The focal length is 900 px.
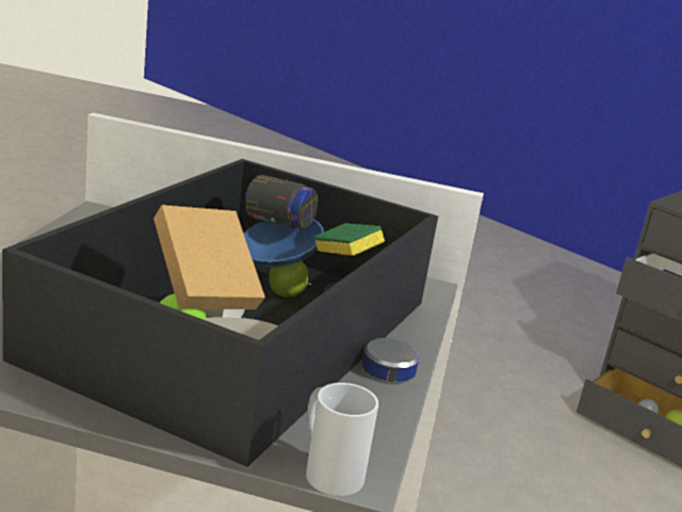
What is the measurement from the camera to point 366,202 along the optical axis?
1.60m

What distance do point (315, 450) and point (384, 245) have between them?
1.953ft

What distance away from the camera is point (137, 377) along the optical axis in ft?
3.76

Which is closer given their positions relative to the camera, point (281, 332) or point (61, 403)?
point (281, 332)

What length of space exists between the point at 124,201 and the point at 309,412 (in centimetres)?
87.4

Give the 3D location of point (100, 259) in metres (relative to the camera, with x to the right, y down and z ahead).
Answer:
(-0.366, 0.006, 1.368)

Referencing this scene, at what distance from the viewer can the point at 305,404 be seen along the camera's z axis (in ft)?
4.03

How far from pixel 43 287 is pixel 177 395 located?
0.23 metres

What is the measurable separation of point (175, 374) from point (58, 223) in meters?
0.72

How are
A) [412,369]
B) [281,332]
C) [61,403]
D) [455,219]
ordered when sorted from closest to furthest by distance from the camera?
[281,332] → [61,403] → [412,369] → [455,219]

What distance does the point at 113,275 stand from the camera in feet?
4.63

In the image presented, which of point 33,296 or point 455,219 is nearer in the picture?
point 33,296

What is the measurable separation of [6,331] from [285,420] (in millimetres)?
403

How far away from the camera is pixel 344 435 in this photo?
1050 mm

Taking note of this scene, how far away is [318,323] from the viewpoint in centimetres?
118.4

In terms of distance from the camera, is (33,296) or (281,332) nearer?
(281,332)

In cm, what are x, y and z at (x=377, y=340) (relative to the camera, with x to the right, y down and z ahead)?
(5.7, 13.1, 138.9)

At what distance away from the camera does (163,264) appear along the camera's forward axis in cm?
153.3

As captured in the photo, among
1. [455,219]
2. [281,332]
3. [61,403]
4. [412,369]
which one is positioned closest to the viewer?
[281,332]

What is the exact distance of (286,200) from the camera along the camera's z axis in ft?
4.95

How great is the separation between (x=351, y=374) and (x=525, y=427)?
5.414 feet

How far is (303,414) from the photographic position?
1.23 metres

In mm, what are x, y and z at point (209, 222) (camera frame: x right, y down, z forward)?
(-188, -48, 1280)
